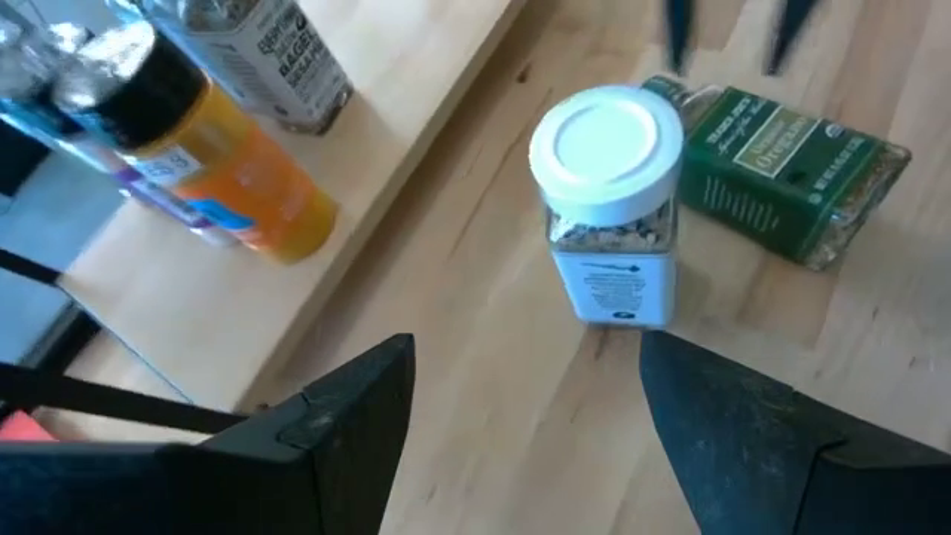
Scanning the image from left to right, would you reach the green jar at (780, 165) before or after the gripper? after
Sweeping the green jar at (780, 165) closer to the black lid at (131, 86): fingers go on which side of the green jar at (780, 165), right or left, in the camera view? right
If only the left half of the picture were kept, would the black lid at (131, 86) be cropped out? no
